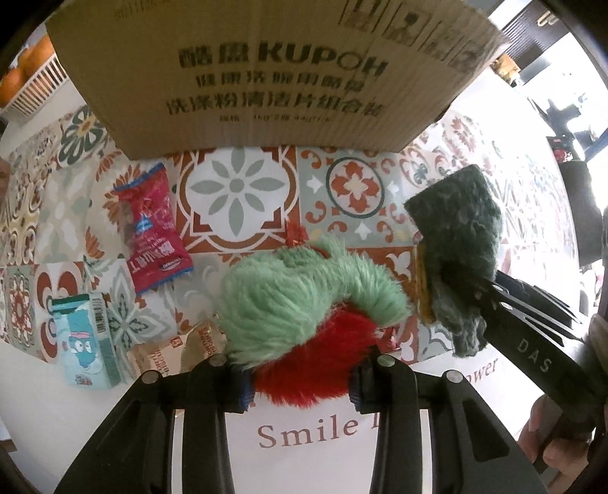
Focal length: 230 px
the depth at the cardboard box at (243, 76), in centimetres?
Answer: 9.0 centimetres
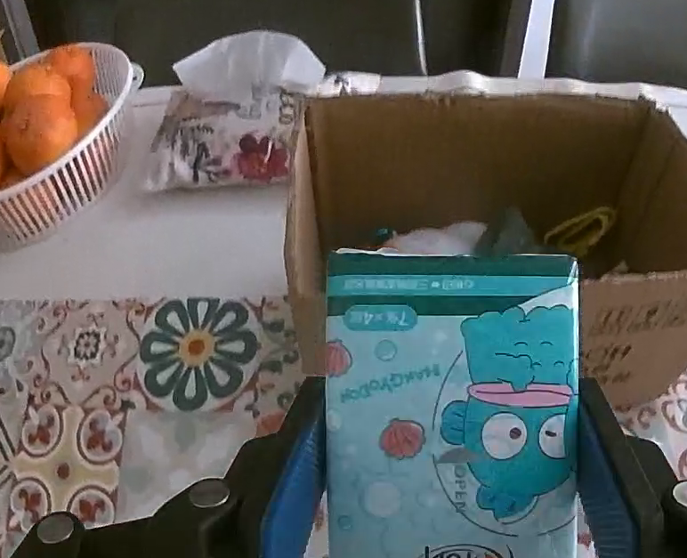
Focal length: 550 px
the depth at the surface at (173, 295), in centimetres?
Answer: 42.1 centimetres
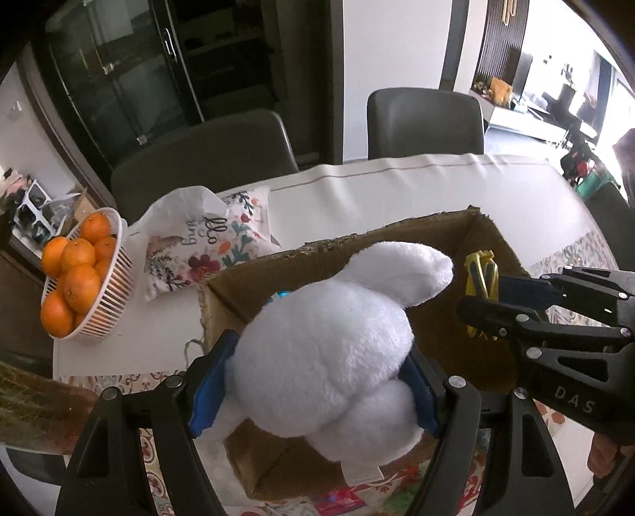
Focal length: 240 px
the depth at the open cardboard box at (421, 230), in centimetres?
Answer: 17.4 centimetres
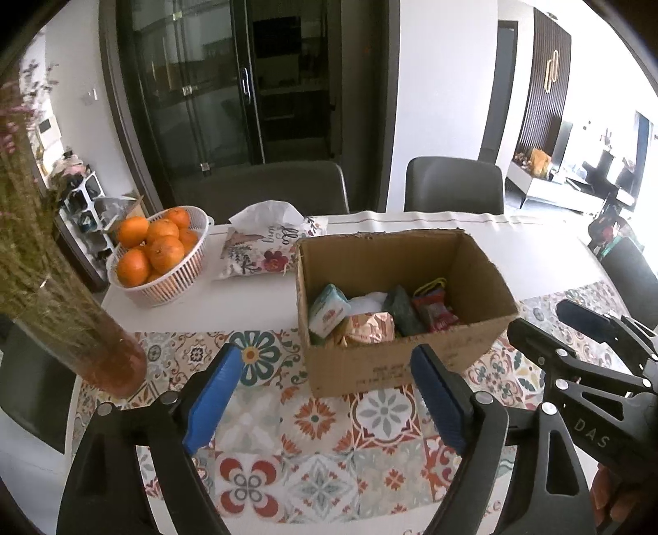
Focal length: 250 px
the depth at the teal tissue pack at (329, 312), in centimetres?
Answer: 29.3 centimetres
